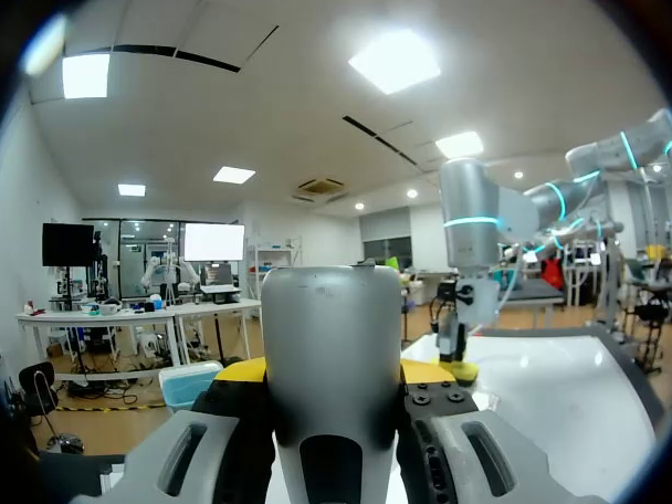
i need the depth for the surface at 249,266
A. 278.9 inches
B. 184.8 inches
B. 184.8 inches
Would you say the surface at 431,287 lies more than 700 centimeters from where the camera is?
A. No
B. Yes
A. No
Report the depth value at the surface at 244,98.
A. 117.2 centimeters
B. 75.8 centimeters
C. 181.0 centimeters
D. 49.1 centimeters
C. 181.0 centimeters
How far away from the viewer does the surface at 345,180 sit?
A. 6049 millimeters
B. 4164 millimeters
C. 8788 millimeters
B. 4164 millimeters
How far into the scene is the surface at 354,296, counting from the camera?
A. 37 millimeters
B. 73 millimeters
B. 73 millimeters
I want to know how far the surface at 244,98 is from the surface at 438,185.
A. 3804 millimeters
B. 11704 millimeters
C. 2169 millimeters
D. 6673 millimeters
A. 3804 millimeters
